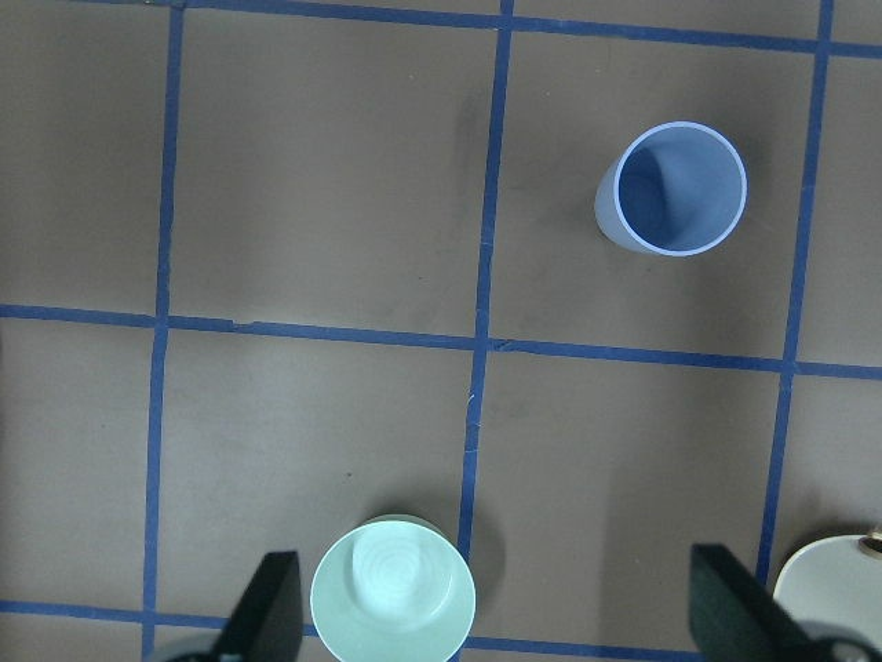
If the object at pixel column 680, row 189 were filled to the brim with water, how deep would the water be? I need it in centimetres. roughly 10.3 centimeters
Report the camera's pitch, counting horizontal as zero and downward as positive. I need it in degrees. roughly 85°
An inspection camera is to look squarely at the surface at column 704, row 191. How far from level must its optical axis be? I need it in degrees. roughly 6°
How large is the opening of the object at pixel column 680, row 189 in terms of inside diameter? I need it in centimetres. roughly 7.2 centimeters
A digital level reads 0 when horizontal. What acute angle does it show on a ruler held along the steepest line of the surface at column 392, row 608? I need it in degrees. roughly 5°
